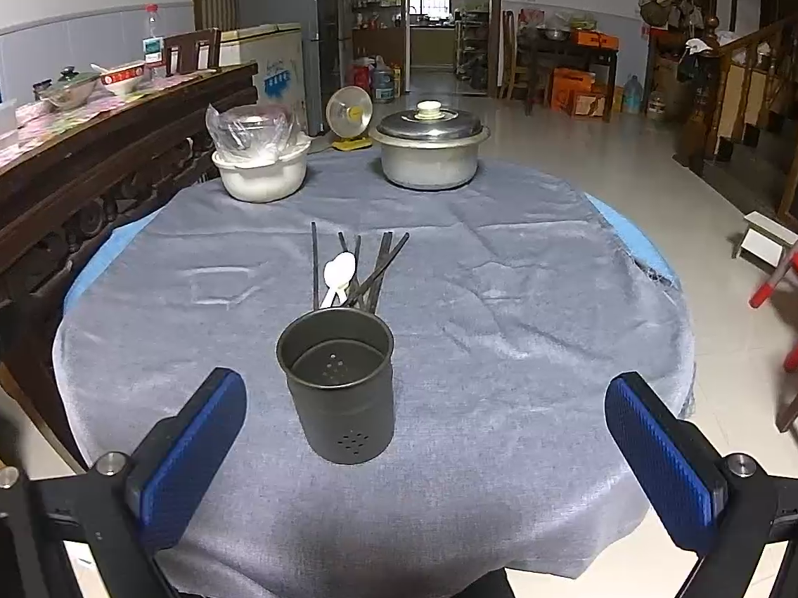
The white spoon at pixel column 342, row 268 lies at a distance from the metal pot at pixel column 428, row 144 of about 0.287 m.
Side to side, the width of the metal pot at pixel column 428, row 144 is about 0.197 m.
